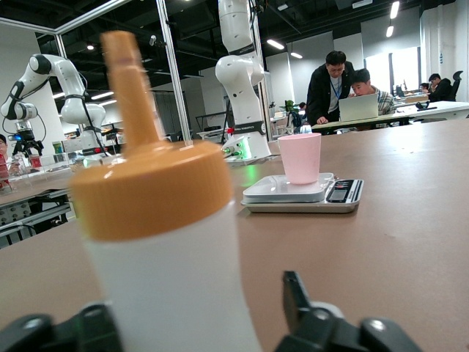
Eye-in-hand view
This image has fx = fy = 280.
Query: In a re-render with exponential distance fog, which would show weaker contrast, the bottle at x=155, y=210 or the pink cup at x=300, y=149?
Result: The pink cup.
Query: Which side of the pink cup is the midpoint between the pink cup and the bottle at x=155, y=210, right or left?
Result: Left.
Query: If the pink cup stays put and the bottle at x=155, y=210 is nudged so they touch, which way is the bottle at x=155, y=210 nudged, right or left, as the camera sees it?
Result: Right.
